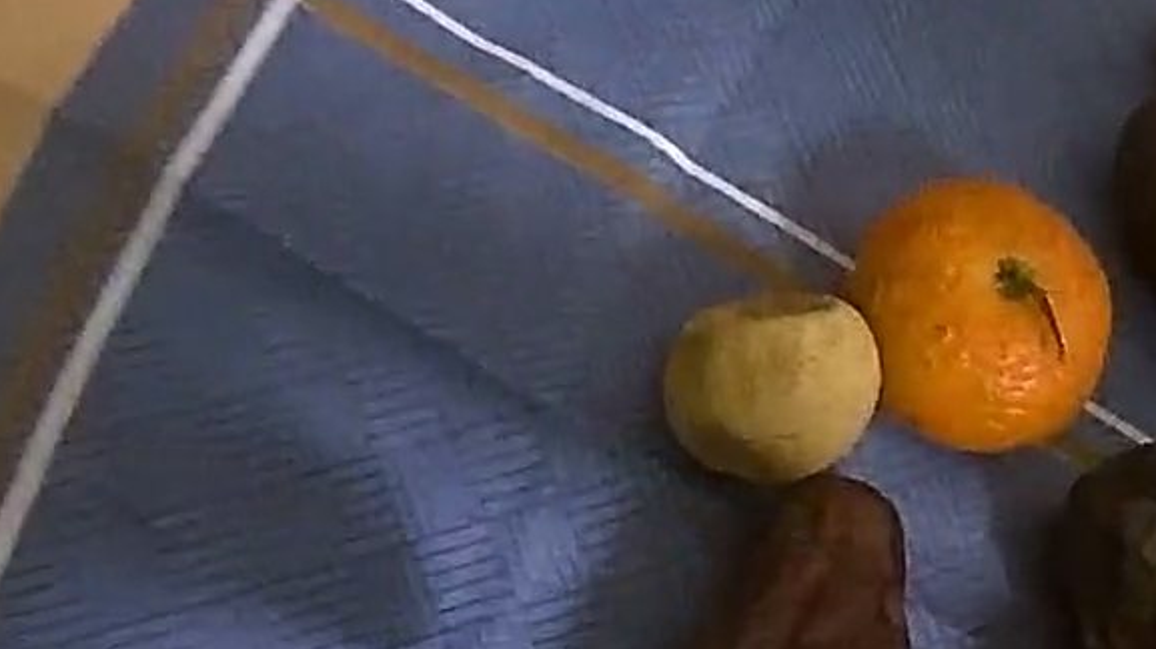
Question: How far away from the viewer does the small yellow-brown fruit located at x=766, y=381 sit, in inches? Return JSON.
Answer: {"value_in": 5.7}

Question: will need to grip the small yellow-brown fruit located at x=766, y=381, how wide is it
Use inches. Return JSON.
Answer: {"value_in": 1.0}

